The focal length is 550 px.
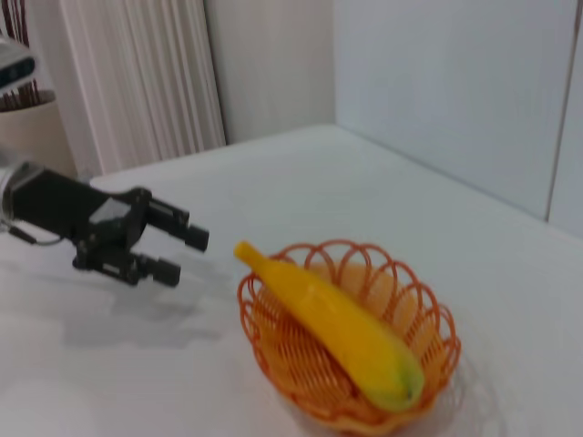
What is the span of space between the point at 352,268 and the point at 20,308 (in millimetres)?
282

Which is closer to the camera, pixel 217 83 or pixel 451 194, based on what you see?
pixel 451 194

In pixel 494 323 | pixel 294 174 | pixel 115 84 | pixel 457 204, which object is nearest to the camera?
pixel 494 323

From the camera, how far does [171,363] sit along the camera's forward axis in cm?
38.9

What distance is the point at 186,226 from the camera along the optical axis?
0.460m

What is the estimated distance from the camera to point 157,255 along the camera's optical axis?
531mm

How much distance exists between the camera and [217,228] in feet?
1.865

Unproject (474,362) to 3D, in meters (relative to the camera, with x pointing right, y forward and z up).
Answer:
(0.115, 0.363, -0.094)

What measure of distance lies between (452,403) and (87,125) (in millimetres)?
1616

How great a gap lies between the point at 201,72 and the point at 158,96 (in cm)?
15.4

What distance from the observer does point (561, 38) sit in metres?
0.459

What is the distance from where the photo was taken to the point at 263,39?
136.0 cm

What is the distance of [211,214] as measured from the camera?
601 mm

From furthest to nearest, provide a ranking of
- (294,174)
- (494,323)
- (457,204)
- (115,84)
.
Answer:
1. (115,84)
2. (294,174)
3. (457,204)
4. (494,323)

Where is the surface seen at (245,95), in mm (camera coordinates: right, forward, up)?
(-149, 1583, 358)

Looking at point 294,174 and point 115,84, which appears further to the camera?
point 115,84

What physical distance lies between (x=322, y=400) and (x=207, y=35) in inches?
60.32

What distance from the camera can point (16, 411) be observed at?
0.362 m

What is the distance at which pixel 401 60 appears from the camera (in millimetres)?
657

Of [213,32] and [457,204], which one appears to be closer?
[457,204]

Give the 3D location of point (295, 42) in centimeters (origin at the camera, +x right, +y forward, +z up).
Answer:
(-0.4, 120.9, 38.8)

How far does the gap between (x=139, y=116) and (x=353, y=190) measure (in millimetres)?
1243

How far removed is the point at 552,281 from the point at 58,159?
1.810 metres
